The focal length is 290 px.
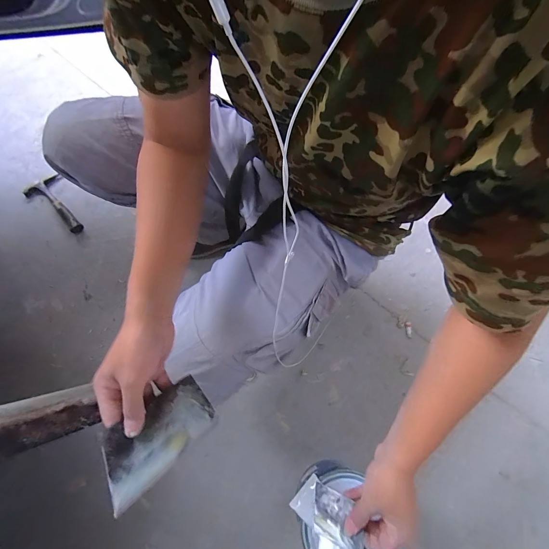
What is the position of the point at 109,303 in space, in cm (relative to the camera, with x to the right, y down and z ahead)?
(-43.5, 7.5, 75.7)

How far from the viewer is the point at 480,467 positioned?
1.960 ft

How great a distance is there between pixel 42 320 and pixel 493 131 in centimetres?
93.0

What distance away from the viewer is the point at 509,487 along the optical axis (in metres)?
0.571

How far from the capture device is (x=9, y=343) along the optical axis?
0.689 m

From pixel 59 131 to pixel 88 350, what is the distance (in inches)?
19.23

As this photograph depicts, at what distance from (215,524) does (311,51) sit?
77.1 cm

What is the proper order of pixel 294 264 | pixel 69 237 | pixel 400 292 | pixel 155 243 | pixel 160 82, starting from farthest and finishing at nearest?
pixel 69 237 > pixel 400 292 > pixel 294 264 > pixel 155 243 > pixel 160 82

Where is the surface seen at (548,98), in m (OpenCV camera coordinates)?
(0.130, -0.083, 0.136)

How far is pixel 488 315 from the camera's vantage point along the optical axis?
0.256m

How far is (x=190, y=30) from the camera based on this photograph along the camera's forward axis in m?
0.259

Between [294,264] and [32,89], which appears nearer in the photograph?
[294,264]

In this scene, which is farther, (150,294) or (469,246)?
(150,294)

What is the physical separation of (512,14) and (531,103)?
4.0cm

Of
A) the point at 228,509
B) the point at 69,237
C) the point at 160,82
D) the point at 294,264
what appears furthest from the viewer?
the point at 69,237

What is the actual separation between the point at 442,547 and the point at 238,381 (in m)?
0.507

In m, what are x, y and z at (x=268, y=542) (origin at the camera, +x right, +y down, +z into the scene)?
(-0.011, 0.516, 0.554)

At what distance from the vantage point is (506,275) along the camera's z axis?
0.715ft

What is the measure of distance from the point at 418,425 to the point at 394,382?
32.4 centimetres

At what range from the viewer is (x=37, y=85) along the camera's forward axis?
1177 millimetres

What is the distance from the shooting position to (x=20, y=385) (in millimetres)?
608

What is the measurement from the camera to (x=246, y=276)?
0.449m

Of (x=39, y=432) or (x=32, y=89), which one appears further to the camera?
(x=32, y=89)
